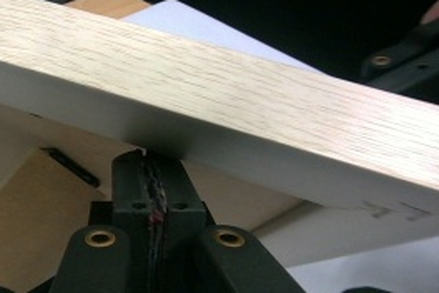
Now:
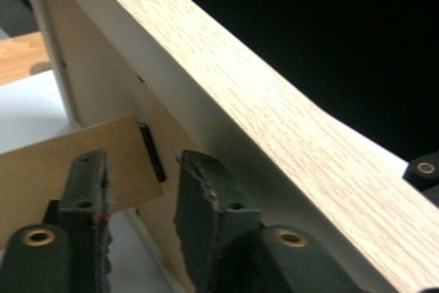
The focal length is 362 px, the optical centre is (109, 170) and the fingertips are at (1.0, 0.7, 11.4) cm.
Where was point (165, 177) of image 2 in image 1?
[99, 182]
